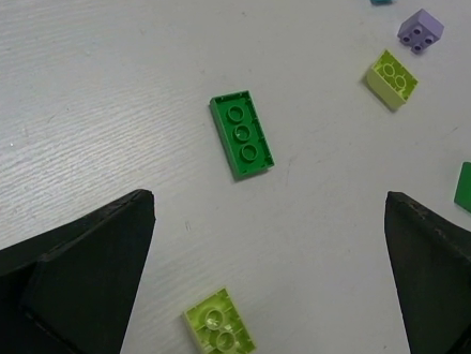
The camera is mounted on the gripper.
If someone wants the gripper to touch the lilac brick at (x=422, y=30), which way, left or right, should they move it in the camera's view?
Answer:
right
If a hook dragged the lilac brick at (x=422, y=30) horizontally until it lined up with the picture's centre, would it move right or left?
Answer:
left
If an ultrasonic sensor beside the lens pinged both, which echo would return first: the lime brick at (x=222, y=337) or the lilac brick at (x=422, y=30)?
Answer:
the lime brick
